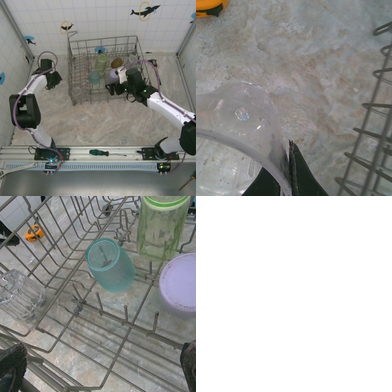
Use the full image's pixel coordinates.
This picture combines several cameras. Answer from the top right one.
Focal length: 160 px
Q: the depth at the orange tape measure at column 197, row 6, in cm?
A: 14.3 cm.
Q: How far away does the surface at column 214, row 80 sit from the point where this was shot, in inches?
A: 6.5 in.
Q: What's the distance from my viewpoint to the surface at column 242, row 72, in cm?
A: 17.6 cm.
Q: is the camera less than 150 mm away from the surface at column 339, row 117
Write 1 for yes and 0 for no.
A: 0
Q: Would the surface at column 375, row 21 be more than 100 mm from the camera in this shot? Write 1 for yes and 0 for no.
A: 1
